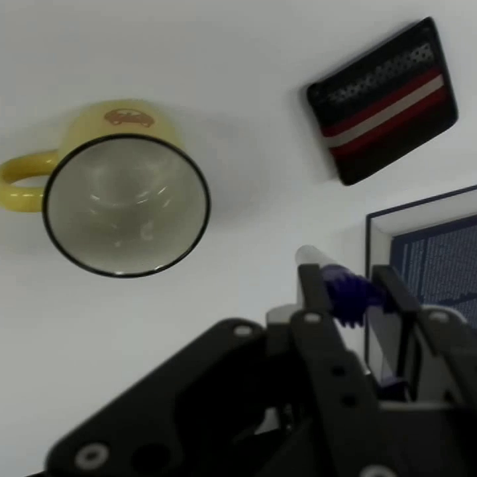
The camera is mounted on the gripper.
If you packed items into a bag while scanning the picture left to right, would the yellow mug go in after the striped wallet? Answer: no
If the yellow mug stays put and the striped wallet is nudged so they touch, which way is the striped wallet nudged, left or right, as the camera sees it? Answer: left
